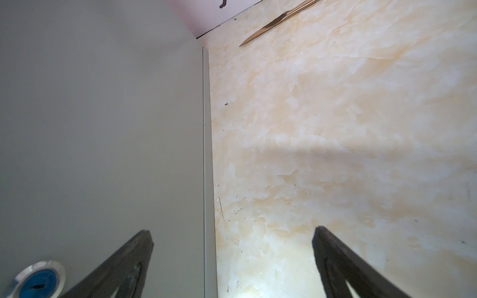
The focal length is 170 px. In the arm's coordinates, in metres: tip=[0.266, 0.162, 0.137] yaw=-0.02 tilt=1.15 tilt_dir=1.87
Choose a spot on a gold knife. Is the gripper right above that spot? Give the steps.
Gold knife: pixel (260, 31)
Spot straight below the gripper: (296, 246)
Error right in the picture ≈ 0.014 m (measured in the arm's xy plane; from this camera angle, the point appears left of the landing spot)
Error up in the picture ≈ 0.387 m
Picture right, in the arm's axes = (cos(yaw), sin(yaw)) = (cos(-0.02), sin(-0.02)) = (1.000, -0.020)
Picture up, in the arm's axes = (-sin(yaw), cos(yaw)) = (0.020, 1.000)
Move = error right × picture right + error up × picture up = 0.014 × (1.000, -0.020) + 0.387 × (0.020, 1.000) = (0.022, 0.387) m
Target = tip + move = (0.266, 0.162) + (0.022, 0.387) = (0.288, 0.549) m
Distance to move = √(0.022² + 0.387²) = 0.388 m
Lined up (within 0.02 m)? 0.388 ≥ 0.02, so no
